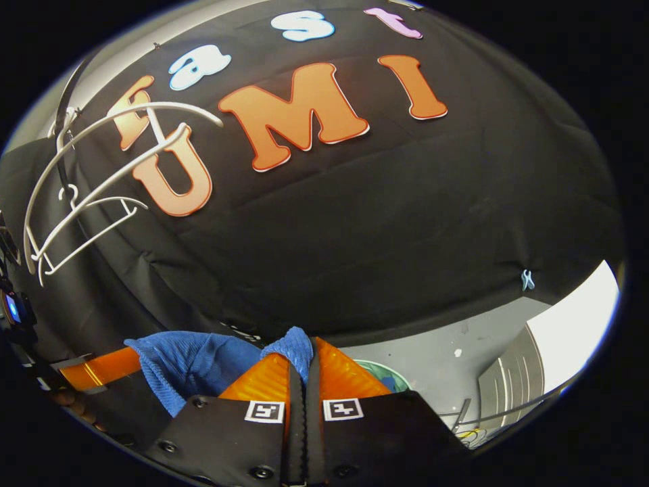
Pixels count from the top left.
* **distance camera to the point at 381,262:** 77.9 centimetres
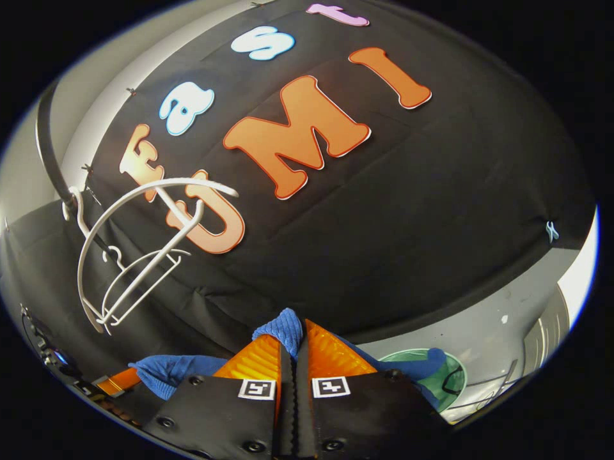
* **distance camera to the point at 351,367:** 8.0 centimetres
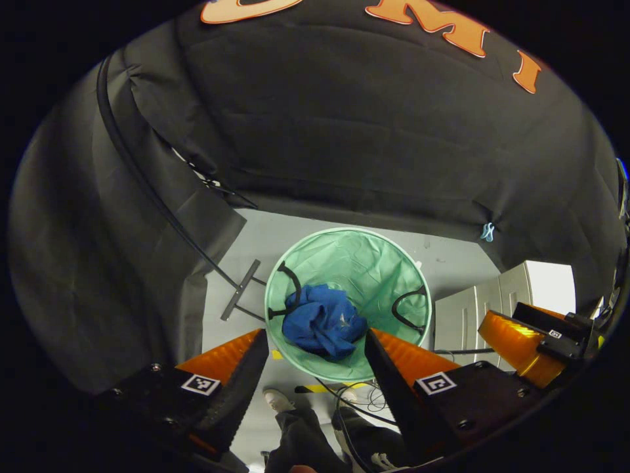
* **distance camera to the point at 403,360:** 9.1 centimetres
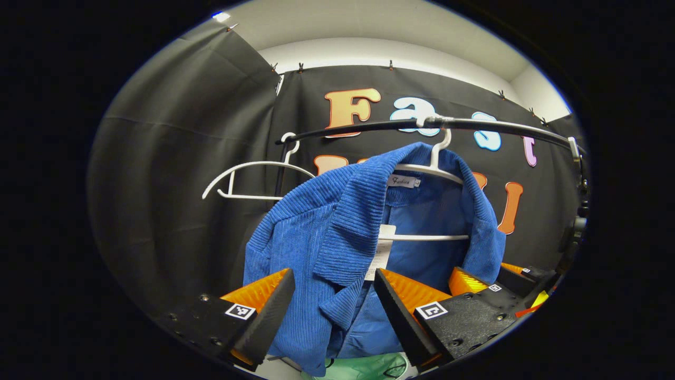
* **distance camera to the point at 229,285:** 54.3 centimetres
